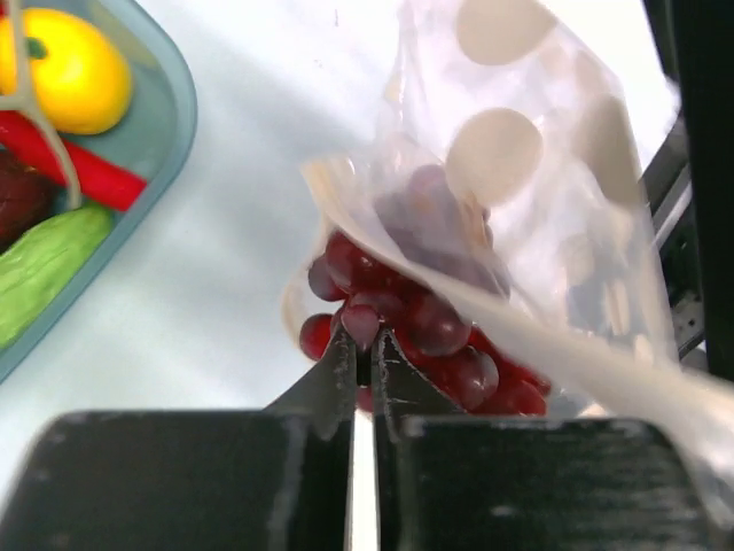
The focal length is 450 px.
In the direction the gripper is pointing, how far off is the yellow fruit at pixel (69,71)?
7.8 inches
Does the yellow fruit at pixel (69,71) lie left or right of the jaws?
Left
